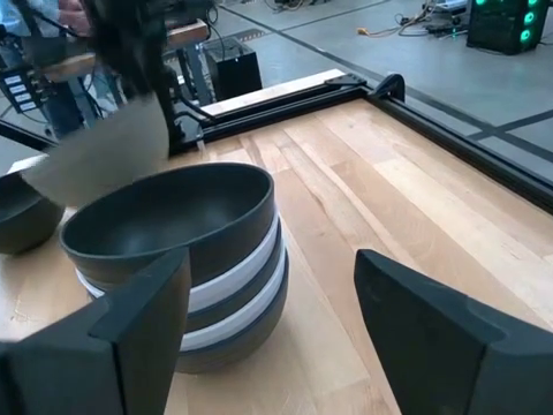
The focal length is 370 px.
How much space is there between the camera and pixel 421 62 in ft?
9.825

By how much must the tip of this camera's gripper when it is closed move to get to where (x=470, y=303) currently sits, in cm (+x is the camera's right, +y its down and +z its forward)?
(3.6, 0.1, -3.6)

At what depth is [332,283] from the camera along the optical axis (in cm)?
36.6

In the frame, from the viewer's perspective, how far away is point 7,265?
46.6 centimetres

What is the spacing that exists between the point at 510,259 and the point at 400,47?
3428 mm

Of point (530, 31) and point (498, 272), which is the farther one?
point (530, 31)

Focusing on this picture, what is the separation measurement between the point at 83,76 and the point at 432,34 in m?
3.133

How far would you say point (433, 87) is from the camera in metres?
2.604

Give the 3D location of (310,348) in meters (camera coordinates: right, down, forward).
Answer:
(0.027, 0.117, 0.313)

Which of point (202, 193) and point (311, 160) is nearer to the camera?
point (202, 193)

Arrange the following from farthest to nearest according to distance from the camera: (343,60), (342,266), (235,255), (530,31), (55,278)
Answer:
(343,60) > (530,31) > (55,278) > (342,266) > (235,255)

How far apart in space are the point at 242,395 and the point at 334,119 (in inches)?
19.26

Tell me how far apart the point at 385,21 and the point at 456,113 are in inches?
88.16

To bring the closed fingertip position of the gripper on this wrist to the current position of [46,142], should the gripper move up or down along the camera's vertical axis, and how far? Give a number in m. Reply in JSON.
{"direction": "up", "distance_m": 0.128}

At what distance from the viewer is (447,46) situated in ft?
10.397

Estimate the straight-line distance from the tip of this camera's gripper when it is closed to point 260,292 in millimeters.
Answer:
146

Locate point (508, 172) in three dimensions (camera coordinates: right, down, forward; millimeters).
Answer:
(258, -39, 436)

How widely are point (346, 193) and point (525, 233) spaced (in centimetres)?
18.8

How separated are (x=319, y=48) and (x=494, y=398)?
4.016m

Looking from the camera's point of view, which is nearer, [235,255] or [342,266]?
[235,255]

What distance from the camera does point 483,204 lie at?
0.421m

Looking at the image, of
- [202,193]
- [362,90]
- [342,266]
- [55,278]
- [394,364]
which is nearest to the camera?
[394,364]

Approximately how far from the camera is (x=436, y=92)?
8.310 feet

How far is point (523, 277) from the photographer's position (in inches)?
13.36

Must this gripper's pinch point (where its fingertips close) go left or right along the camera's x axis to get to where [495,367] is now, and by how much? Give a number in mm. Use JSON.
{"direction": "right", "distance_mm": 31}

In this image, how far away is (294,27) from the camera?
15.002 feet

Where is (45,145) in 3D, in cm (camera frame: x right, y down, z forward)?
(-39.2, -10.5, 59.1)
